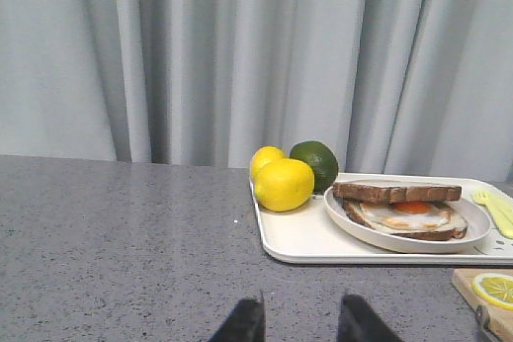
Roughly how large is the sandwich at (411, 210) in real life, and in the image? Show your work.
Actual size: about 14.4 cm
Endpoints: (342, 206), (458, 213)
Size in the image = sqrt((458 - 342)^2 + (213 - 206)^2) = 116 px
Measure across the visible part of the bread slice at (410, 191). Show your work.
Actual size: about 15.1 cm
Endpoints: (333, 191), (461, 191)
Size in the image = 461 - 333 = 128 px
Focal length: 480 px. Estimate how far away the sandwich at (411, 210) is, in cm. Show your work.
Distance from the camera = focal length * actual size / size in the image = 480 * 14.4 / 116 = 59.6 cm
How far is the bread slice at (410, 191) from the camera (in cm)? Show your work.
Distance from the camera = focal length * actual size / size in the image = 480 * 15.1 / 128 = 56.6 cm
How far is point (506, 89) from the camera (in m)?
0.799
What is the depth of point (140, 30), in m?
0.676
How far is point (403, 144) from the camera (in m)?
0.786
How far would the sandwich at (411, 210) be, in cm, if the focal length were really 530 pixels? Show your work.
Distance from the camera = focal length * actual size / size in the image = 530 * 14.4 / 116 = 65.8 cm
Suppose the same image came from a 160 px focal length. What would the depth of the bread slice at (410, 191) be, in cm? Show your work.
Distance from the camera = focal length * actual size / size in the image = 160 * 15.1 / 128 = 18.9 cm
